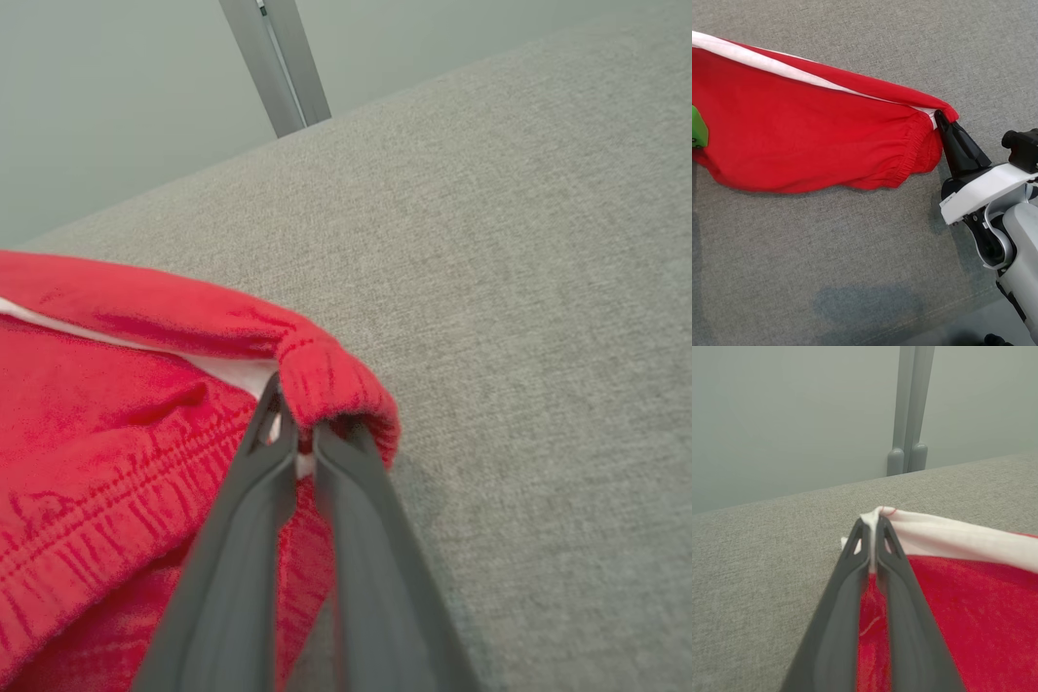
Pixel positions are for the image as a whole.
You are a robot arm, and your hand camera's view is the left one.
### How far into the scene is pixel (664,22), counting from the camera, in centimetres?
Around 25.2 centimetres.

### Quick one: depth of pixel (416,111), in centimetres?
Roughly 26.2 centimetres.

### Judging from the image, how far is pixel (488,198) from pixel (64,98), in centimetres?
I'd say 55.9 centimetres.

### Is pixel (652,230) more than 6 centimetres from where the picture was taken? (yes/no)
Yes.

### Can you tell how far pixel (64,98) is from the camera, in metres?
It's 0.520 metres away.

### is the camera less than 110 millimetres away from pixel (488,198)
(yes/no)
No.

